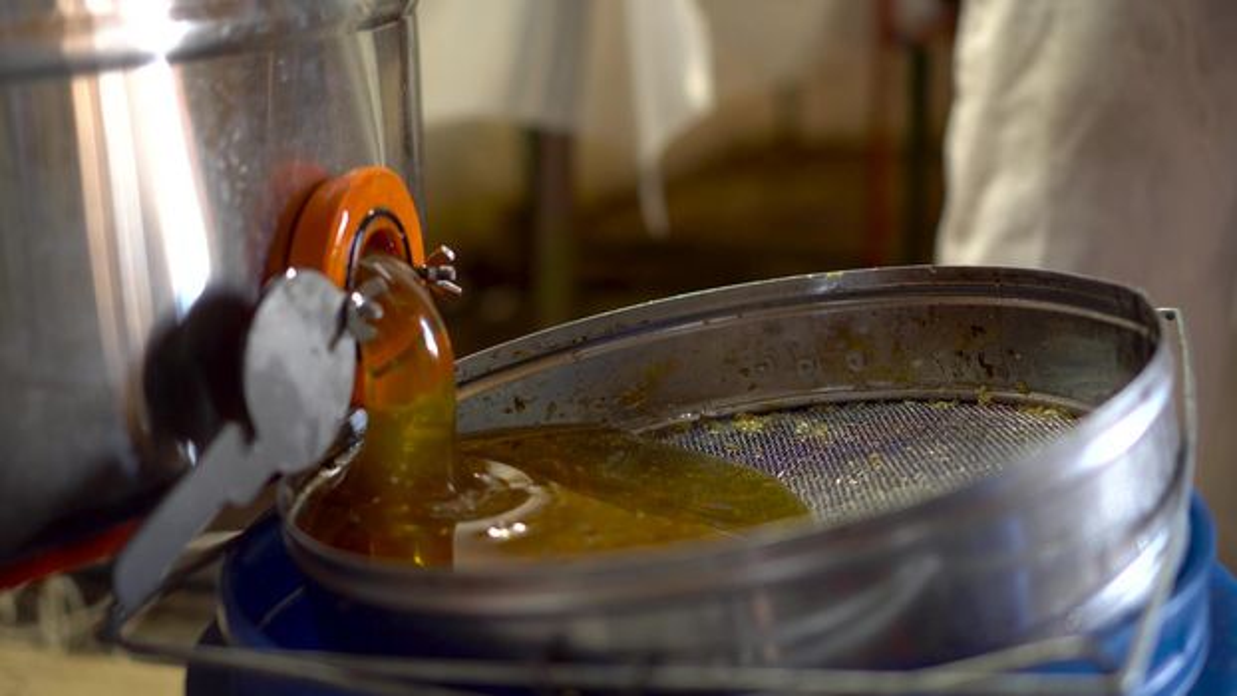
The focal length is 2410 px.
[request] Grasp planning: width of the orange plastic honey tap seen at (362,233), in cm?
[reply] about 6.4 centimetres
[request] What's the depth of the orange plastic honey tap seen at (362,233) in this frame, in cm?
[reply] about 69.6 centimetres
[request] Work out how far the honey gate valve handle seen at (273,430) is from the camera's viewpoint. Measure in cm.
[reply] about 64.1 centimetres
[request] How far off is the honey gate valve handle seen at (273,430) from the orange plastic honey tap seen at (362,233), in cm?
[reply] about 8.0 centimetres
